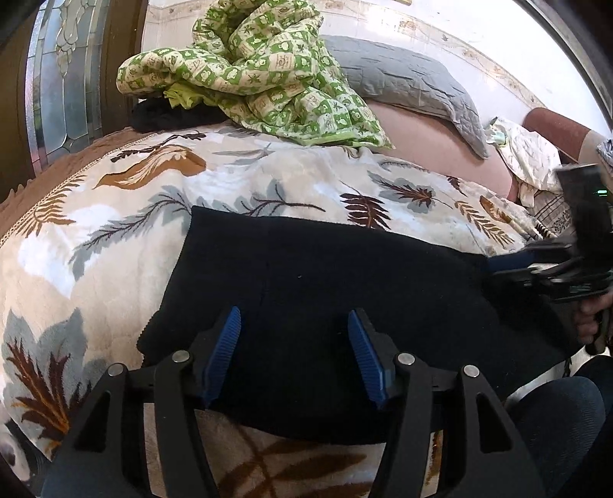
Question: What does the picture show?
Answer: A gripper is over a black cloth on a leaf-patterned cover, with a bunched green fabric and pillows behind it and another gripper at the right.

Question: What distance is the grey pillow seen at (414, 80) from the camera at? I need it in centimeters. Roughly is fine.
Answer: 45 cm.

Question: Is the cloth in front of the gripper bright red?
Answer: No, the cloth in front of the gripper is black.

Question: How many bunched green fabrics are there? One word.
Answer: One

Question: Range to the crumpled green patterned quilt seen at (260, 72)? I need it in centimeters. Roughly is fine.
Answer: 34 cm.

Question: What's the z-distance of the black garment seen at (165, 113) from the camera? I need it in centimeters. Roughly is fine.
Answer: 41 cm.

